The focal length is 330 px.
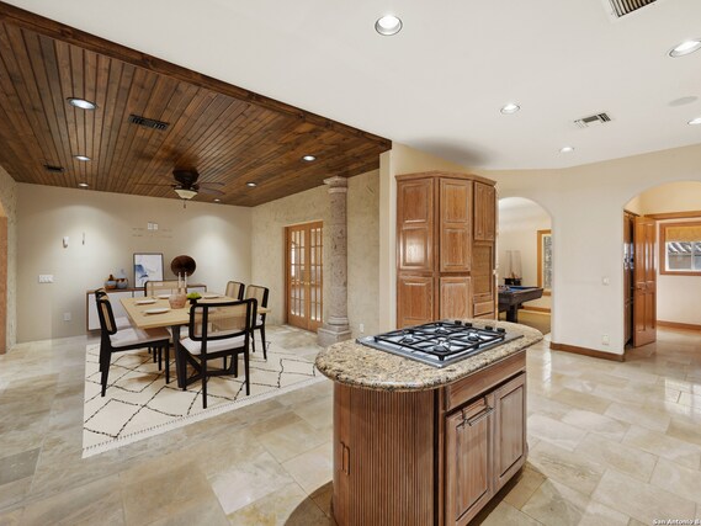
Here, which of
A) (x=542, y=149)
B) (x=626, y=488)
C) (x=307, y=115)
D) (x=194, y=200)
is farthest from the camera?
(x=194, y=200)

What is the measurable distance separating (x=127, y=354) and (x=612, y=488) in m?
5.51

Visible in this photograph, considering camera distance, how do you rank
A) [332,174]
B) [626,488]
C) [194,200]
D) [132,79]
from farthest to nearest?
[194,200] > [332,174] > [132,79] > [626,488]

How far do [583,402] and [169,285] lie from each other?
593cm

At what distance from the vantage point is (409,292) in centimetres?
369

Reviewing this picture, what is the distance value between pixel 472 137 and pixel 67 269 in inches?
272

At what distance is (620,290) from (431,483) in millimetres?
4285

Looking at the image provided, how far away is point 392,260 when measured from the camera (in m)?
3.80

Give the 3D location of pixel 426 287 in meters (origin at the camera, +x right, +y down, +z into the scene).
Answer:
(0.83, 0.27, 3.58)

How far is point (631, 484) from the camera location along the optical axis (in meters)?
1.93

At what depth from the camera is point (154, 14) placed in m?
1.90

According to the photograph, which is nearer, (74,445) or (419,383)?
(419,383)

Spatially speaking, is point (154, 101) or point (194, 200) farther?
point (194, 200)

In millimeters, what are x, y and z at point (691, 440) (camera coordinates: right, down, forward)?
(2541, 1319, 2373)

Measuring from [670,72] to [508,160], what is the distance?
217 cm

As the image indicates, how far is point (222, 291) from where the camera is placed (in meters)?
7.76

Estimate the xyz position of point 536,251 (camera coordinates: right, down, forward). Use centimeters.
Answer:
(497, -29, 868)

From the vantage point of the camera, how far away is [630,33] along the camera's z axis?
6.22 ft

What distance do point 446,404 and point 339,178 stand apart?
13.8 ft

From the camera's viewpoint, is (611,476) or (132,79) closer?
(611,476)

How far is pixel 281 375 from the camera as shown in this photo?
154 inches

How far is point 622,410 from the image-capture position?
9.35 ft

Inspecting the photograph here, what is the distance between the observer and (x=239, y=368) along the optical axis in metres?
4.10
